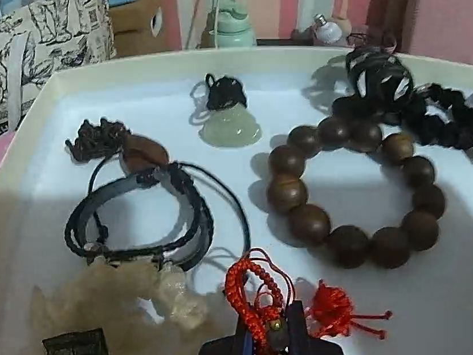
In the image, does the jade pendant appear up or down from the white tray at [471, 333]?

Up

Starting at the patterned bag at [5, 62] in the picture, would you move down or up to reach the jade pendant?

Down

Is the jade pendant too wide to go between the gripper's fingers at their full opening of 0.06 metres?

Nope

